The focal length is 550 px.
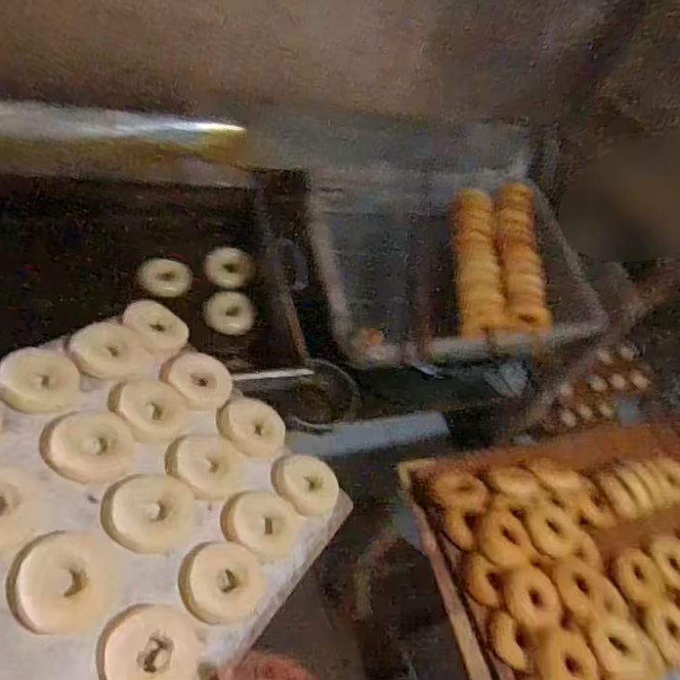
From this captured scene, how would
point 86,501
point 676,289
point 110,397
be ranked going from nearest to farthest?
1. point 86,501
2. point 110,397
3. point 676,289

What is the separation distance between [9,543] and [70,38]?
0.88m

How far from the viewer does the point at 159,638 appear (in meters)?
0.53

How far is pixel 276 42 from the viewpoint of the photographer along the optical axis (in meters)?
1.08

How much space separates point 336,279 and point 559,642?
73.6 centimetres

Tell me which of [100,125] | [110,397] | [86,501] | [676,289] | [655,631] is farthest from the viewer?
[676,289]

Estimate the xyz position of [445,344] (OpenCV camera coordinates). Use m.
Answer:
(0.230, 0.010, 1.208)

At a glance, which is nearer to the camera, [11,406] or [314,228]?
[11,406]

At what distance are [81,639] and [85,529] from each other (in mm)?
102

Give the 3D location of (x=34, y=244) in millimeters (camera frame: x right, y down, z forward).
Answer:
(-586, -183, 1073)

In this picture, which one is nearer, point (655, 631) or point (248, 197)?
point (655, 631)

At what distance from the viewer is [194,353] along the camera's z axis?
2.574ft

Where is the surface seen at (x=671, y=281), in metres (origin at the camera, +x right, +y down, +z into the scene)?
(0.748, -0.131, 1.235)

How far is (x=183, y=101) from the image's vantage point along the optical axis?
1113mm

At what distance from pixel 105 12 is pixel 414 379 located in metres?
0.93

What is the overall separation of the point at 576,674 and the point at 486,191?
0.91 m

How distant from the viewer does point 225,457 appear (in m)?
0.69

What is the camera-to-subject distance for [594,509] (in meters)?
1.02

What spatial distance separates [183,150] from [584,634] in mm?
1113

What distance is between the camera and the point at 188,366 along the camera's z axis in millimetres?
762

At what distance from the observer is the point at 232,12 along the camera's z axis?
41.08 inches

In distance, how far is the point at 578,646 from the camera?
31.54 inches

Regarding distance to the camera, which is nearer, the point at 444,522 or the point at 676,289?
the point at 444,522
